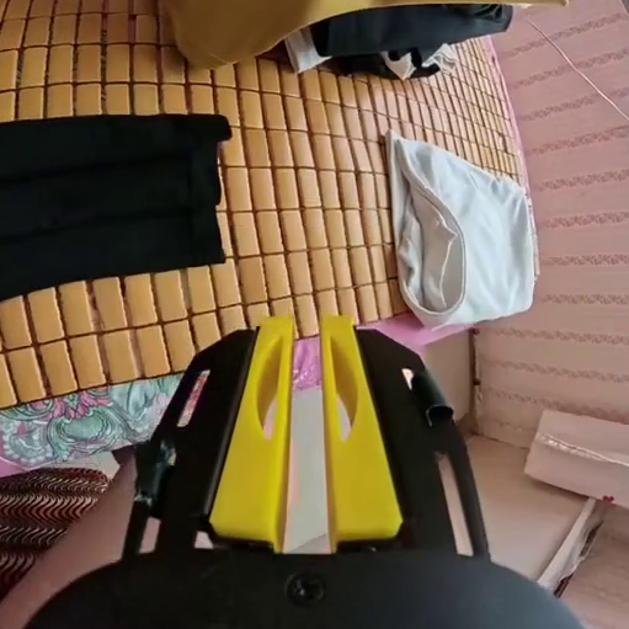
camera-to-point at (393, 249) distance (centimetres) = 39.3
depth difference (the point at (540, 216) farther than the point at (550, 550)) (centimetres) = 31.5
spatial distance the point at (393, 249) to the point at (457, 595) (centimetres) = 37.8
